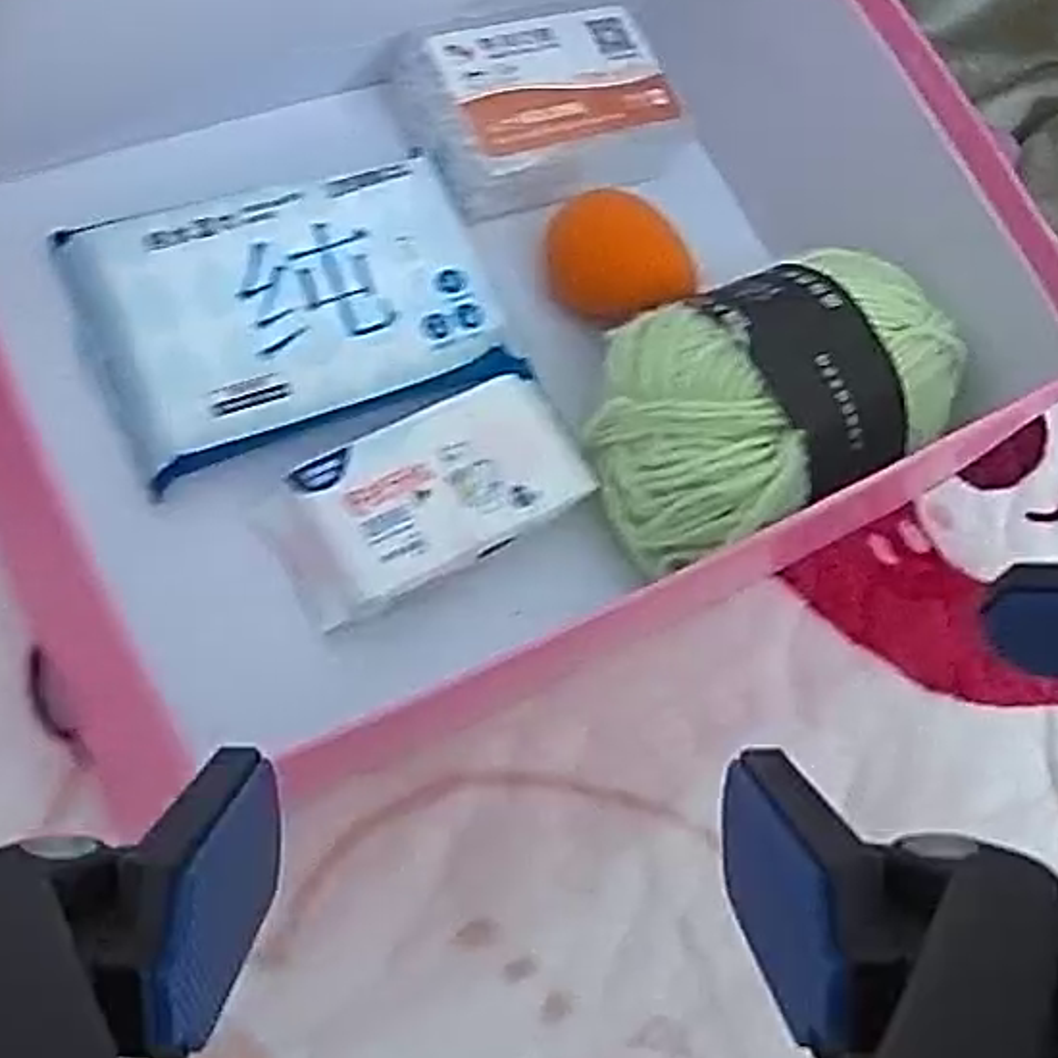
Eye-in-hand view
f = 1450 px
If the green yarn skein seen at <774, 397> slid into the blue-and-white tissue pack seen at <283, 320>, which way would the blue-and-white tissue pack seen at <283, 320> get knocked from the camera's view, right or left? Left
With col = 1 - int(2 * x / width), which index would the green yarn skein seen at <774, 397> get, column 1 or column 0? Column 0
